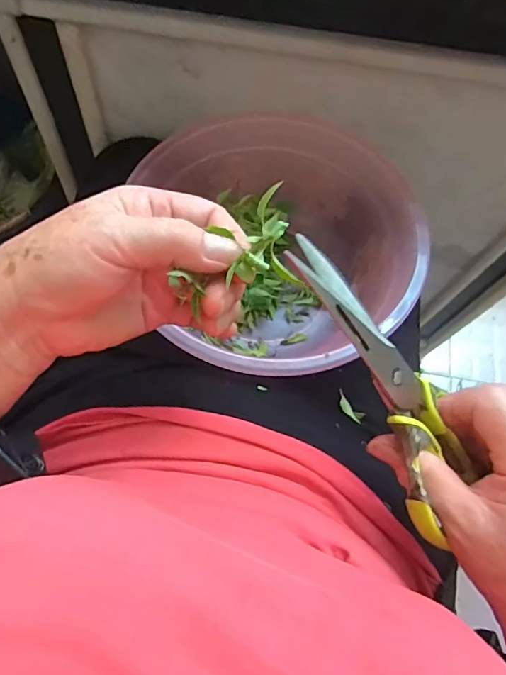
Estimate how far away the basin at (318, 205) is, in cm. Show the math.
Edges: (127, 184), (409, 186)
Physical size across the view ≈ 26.4 cm
Size in the image = sqrt((409 - 127)^2 + (186 - 184)^2) = 282 px
Focal length ≈ 480 px
Distance from the camera = focal length * physical size / size in the image = 480 * 26.4 / 282 = 44.9 cm
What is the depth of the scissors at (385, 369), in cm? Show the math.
Edges: (299, 233), (449, 550)
Physical size across the view ≈ 18.0 cm
Size in the image = sqrt((449 - 299)^2 + (550 - 233)^2) = 351 px
Distance from the camera = focal length * physical size / size in the image = 480 * 18.0 / 351 = 24.6 cm
